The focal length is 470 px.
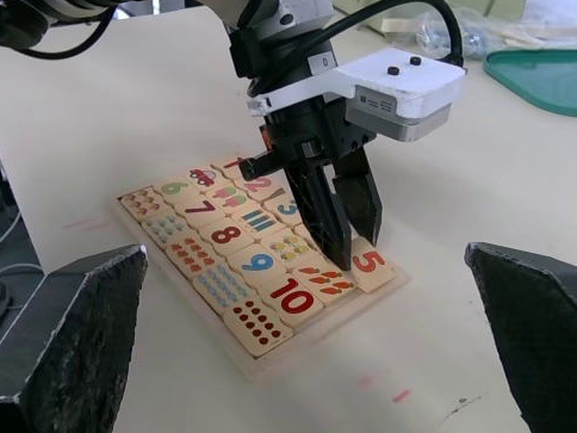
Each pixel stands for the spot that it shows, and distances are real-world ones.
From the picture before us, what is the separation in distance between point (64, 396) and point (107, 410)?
0.017m

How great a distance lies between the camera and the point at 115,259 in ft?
0.277

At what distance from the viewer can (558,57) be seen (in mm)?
650

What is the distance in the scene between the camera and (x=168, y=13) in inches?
30.00

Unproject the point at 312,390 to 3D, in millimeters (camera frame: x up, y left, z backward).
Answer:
(-91, -13, -241)

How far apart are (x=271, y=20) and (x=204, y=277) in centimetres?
15.7

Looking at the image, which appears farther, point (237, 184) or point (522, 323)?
point (237, 184)

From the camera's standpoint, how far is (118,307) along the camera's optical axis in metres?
0.083

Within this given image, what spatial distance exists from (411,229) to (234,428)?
197 mm

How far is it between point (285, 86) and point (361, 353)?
154mm

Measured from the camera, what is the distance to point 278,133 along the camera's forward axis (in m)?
0.266

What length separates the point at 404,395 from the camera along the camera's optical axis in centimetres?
24.2

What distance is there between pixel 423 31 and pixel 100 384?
68.7cm

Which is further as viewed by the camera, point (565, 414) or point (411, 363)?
point (411, 363)

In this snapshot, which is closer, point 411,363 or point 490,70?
point 411,363

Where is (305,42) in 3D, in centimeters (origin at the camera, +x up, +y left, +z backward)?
(9.3, -0.9, -25.0)

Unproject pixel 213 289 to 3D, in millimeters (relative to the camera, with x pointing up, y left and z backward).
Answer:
(-46, 47, -287)

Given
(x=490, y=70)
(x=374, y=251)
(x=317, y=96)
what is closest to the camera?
(x=317, y=96)

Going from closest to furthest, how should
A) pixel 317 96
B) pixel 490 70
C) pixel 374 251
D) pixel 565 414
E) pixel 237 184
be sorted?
1. pixel 565 414
2. pixel 317 96
3. pixel 374 251
4. pixel 237 184
5. pixel 490 70

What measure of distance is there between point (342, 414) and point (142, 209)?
8.23 inches

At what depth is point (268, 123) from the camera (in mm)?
271

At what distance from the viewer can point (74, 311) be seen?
0.065 m

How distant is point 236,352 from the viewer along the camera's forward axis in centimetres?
25.4
